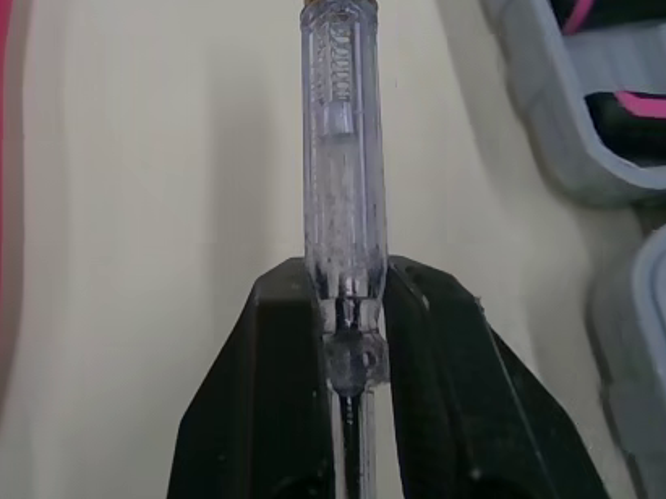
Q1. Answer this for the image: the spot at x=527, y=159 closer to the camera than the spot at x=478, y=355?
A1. no

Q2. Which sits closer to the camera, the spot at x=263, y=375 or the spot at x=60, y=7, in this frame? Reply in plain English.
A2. I'd say the spot at x=263, y=375.

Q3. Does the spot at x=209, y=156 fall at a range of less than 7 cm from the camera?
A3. no

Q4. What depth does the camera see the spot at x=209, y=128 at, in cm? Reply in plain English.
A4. That's 14.2 cm.

